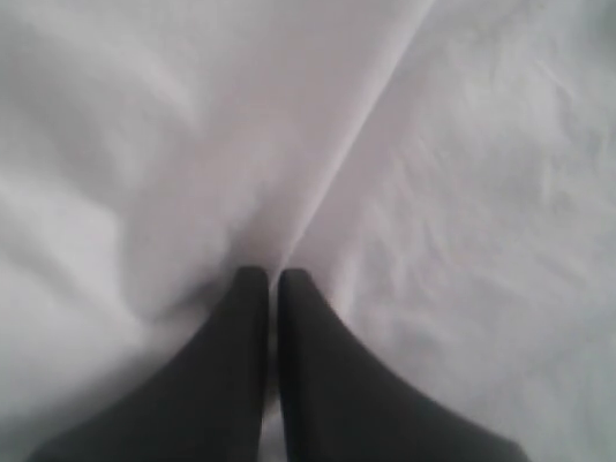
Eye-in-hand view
Prompt: Who's farther from the camera here, the spot at (x=502, y=85) or the spot at (x=144, y=324)?
Response: spot at (x=502, y=85)

Prompt: how far is the spot at (x=119, y=438) from the spot at (x=502, y=85) in real life
Report lengths in mm.
Response: 140

Prompt: Which is nearer to the camera, would you say: the spot at (x=66, y=224) or the spot at (x=535, y=199)?
Response: spot at (x=66, y=224)

Prompt: For the log: distance between the spot at (x=66, y=224) and the spot at (x=535, y=199), in mm?
Response: 127

